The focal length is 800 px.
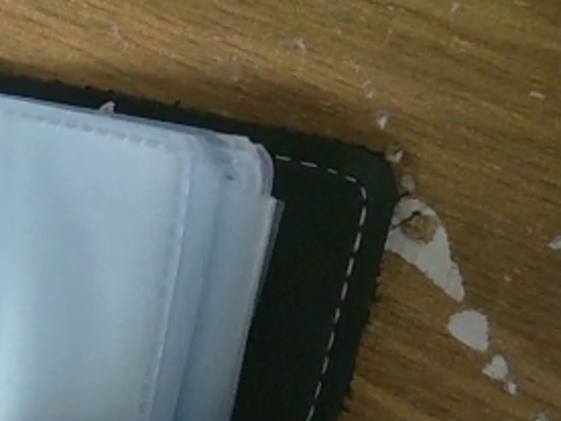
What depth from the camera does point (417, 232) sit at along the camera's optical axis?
0.321 feet

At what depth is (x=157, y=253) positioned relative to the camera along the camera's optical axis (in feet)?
0.287

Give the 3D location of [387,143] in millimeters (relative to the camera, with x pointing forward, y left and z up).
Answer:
(98, -12, 8)

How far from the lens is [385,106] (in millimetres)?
98

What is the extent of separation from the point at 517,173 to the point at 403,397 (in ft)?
0.096

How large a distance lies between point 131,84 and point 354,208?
0.031m

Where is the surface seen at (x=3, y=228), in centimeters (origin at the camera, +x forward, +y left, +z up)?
(8.9, 3.2, -0.2)

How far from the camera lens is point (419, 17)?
0.099m

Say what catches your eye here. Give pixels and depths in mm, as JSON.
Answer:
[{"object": "open card holder", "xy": [59, 354], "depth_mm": 88}]

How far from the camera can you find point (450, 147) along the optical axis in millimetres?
98

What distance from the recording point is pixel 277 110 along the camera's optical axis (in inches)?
3.88

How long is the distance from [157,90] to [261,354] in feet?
0.114

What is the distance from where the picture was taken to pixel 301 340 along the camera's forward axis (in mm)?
96

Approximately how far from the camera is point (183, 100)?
0.324 ft

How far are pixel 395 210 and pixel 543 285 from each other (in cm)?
1.9
